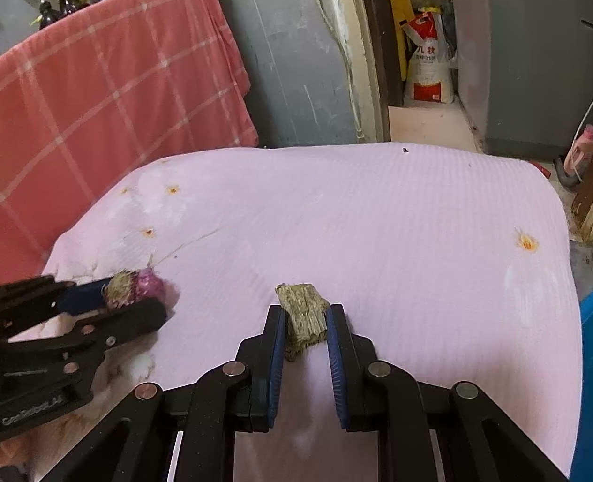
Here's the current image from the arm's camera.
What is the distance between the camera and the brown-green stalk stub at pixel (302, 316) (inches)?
roughly 4.8 in
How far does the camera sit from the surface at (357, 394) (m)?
roughly 0.069 m
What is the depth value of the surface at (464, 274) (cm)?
roughly 11.4 cm
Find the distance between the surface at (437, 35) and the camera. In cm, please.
roughly 98.9 cm
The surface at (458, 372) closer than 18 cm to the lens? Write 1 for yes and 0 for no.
1
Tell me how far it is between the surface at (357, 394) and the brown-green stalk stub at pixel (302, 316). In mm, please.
roughly 55 mm
